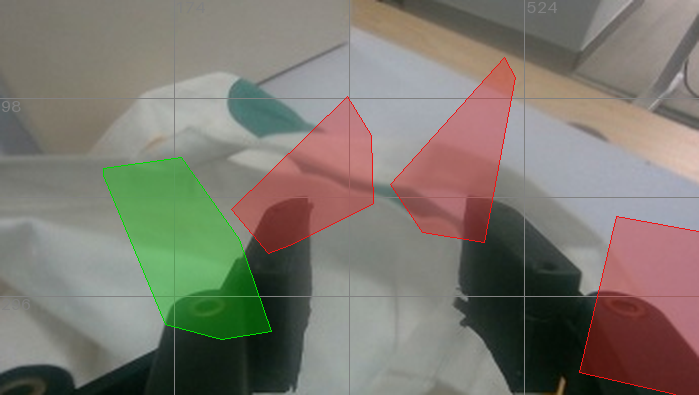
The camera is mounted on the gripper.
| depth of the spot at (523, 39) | 1.7 meters |
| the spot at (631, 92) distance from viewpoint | 1.5 meters |
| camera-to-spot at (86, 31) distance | 0.3 meters |
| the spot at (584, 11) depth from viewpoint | 1.5 meters |
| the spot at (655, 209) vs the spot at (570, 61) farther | the spot at (570, 61) |
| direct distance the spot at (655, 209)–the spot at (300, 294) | 0.3 meters |
